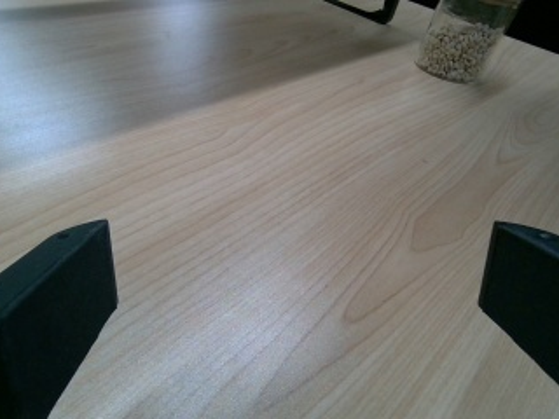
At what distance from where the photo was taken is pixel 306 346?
171 millimetres

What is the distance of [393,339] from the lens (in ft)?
0.595

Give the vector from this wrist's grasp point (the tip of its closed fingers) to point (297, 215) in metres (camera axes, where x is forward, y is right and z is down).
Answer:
(0.121, 0.007, -0.004)

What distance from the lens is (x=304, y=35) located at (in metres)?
0.477

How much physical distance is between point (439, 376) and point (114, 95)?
295 millimetres

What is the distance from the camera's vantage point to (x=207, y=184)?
0.241 m

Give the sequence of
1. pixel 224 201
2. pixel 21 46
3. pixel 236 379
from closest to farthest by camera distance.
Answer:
pixel 236 379 → pixel 224 201 → pixel 21 46

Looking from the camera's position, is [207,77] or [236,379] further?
[207,77]

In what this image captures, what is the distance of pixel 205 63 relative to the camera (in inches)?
14.59

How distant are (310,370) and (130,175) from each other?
6.22 inches

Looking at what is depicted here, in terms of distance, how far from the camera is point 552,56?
589 mm

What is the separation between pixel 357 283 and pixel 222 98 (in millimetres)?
205

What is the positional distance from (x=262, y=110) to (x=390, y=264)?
0.569 ft

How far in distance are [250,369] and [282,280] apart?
0.165ft

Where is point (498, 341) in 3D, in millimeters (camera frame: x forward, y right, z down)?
(190, 108, 65)

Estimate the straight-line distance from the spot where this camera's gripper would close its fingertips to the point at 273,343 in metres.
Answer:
0.076

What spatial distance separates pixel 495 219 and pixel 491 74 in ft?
0.998

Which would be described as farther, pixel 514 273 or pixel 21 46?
pixel 21 46

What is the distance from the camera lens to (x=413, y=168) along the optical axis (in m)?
0.297

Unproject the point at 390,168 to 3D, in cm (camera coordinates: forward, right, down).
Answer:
(29.1, 8.4, -3.1)

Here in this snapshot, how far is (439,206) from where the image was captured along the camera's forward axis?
26.6cm

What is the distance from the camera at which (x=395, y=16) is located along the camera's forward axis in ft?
2.004

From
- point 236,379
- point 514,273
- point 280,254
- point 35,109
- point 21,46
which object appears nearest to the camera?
point 514,273

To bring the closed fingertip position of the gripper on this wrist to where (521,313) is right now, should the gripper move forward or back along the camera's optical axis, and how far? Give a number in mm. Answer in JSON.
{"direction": "back", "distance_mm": 28}

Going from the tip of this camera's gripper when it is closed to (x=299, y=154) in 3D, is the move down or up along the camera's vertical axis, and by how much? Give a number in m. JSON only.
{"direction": "up", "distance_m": 0.049}

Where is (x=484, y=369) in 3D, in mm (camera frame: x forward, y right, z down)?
(178, 94, 74)

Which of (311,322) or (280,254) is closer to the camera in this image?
(311,322)
